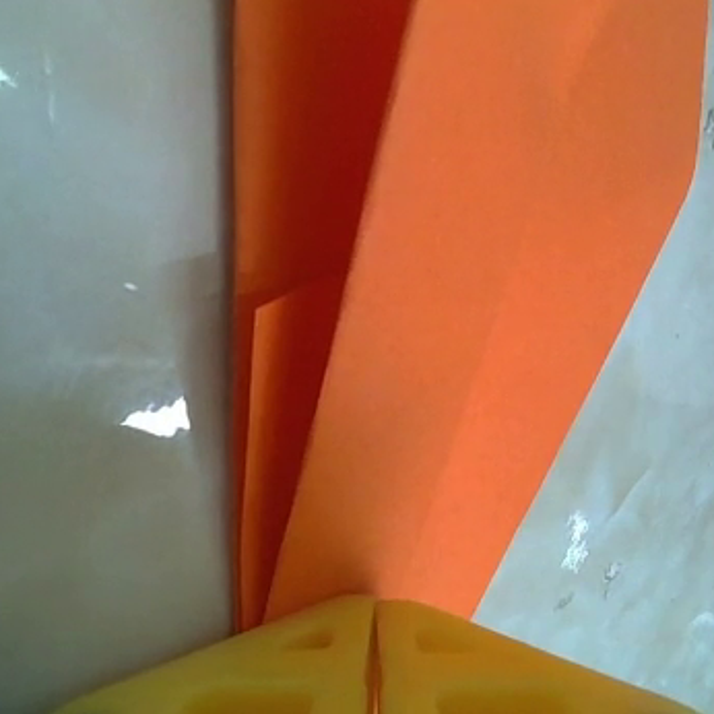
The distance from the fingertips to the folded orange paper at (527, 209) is 5.4 cm.
